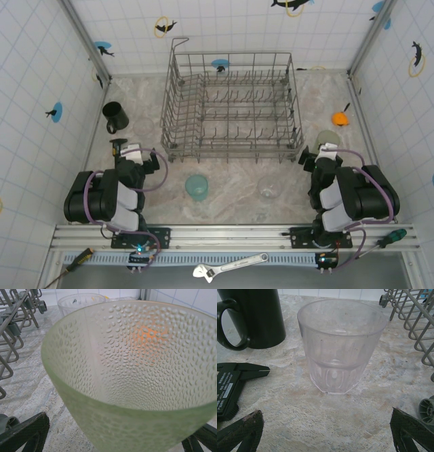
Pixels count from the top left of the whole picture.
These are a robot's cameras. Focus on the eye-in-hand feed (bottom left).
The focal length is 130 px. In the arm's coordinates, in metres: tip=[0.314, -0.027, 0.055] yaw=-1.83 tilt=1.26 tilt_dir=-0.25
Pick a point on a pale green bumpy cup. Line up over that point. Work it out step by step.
Pale green bumpy cup: pixel (135, 357)
Spot straight below the gripper: (113, 443)
Offset right in the image ~ 0.024 m
Offset up in the image ~ 0.063 m
Image right, in the arm's axes = (cos(yaw), sin(yaw)) = (cos(-1.83), sin(-1.83)) = (-0.256, -0.967)
Image up, in the arm's axes = (-sin(yaw), cos(yaw)) = (0.967, -0.256)
Move = offset right * image right + offset up * image up = 0.024 * (-0.256, -0.967) + 0.063 * (0.967, -0.256) = (0.055, -0.039) m
Target = tip + move = (0.314, -0.027) + (0.055, -0.039) = (0.369, -0.066) m
Length of the move = sqrt(0.055**2 + (-0.039)**2) = 0.067 m
Lined up already (within 0.02 m)? 0.067 >= 0.02, so no
